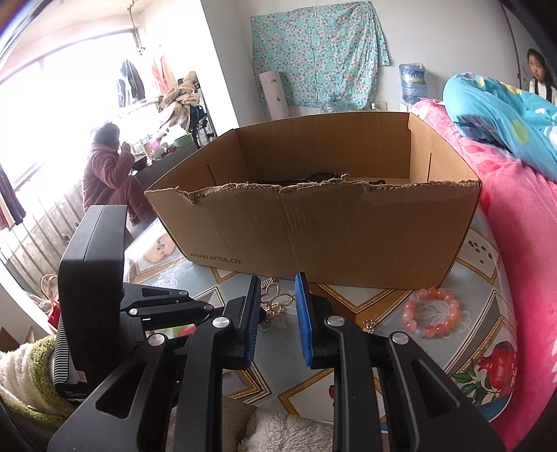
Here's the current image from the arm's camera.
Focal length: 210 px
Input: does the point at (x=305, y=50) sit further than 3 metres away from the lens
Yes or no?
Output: No
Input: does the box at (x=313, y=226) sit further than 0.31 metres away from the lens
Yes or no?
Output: No
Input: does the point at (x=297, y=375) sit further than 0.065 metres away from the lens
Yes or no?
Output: Yes
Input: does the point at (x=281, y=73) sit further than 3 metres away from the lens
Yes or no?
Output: No
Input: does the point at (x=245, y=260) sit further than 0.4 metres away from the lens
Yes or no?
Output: No
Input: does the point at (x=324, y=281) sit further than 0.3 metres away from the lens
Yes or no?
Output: No
